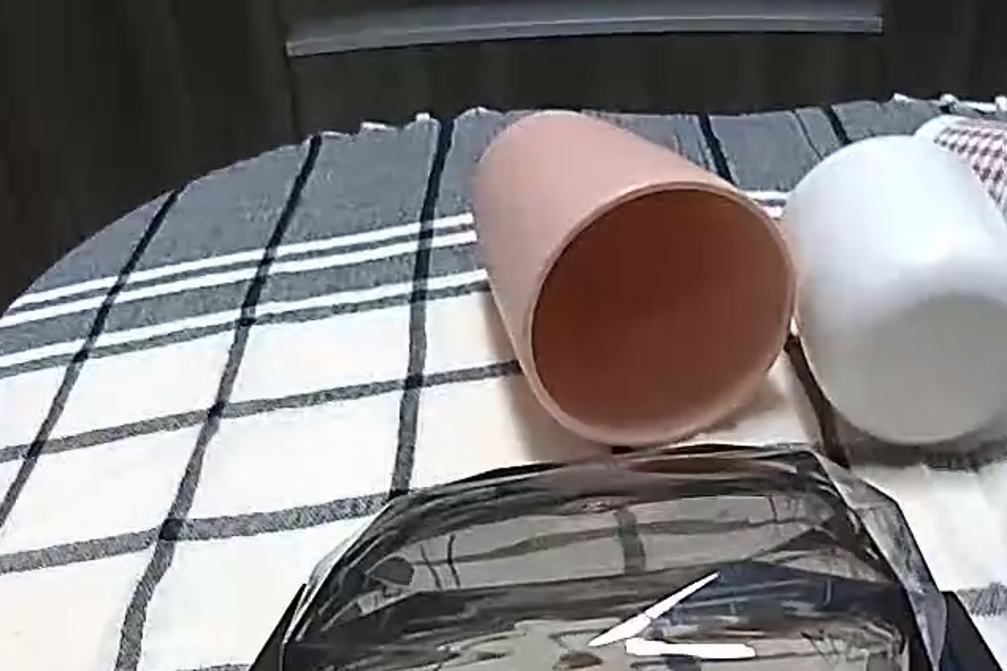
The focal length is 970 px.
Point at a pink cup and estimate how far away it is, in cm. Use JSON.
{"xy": [641, 287], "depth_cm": 27.8}
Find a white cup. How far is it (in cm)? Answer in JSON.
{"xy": [915, 287], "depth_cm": 22.9}
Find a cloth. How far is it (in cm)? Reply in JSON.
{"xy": [281, 345], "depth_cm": 31.1}
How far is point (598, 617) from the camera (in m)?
0.090
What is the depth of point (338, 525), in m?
0.240
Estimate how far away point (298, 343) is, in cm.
31.1
